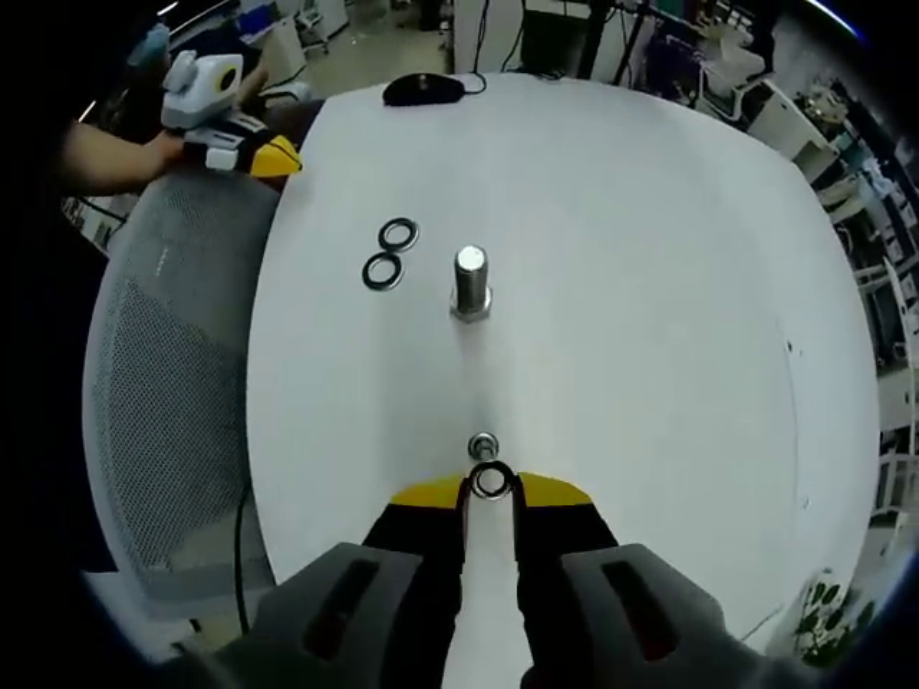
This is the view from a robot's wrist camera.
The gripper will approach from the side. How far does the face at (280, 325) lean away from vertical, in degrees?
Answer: 90
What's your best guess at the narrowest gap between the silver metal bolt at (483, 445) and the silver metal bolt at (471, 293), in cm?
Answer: 7.8
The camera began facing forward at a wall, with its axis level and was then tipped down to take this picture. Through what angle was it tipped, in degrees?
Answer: 74
